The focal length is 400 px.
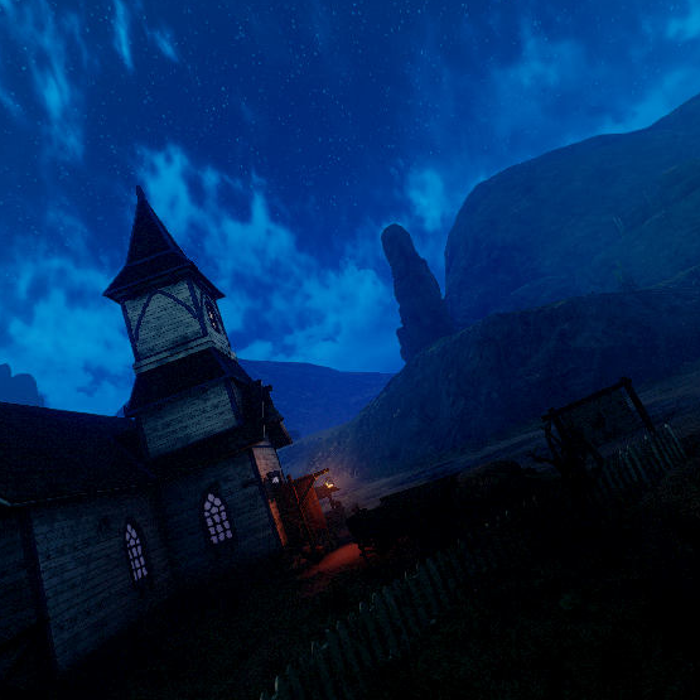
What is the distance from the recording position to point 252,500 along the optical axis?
15.5m

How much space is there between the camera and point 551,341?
124 ft

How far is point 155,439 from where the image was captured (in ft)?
53.5

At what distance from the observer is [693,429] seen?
12.5m

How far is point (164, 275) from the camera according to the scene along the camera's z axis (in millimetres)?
18295

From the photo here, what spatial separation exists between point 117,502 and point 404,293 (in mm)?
69907

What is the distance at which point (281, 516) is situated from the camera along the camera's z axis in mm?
16375

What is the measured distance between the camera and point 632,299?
3876cm

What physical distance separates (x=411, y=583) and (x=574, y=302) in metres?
40.1

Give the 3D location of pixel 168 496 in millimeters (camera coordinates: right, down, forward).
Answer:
(-7035, 5682, 15722)

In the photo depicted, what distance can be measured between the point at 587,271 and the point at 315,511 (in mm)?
74401

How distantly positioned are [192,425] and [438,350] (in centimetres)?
4700

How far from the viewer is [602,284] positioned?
6672 centimetres

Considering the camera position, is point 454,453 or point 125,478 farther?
point 454,453

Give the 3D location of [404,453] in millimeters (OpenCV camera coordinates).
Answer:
(6700, 12772, 49386)

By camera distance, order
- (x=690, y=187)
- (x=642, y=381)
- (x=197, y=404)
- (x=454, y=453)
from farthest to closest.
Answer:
1. (x=690, y=187)
2. (x=454, y=453)
3. (x=642, y=381)
4. (x=197, y=404)

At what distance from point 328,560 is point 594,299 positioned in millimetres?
37433

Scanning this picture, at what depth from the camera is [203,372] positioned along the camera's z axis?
1681 cm

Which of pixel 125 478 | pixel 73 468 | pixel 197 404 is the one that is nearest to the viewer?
pixel 73 468

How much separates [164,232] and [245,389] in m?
8.69

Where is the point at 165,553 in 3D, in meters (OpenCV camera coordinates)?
(-6.80, 7.52, 14.96)

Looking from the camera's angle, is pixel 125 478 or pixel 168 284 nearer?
pixel 125 478

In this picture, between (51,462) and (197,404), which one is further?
(197,404)
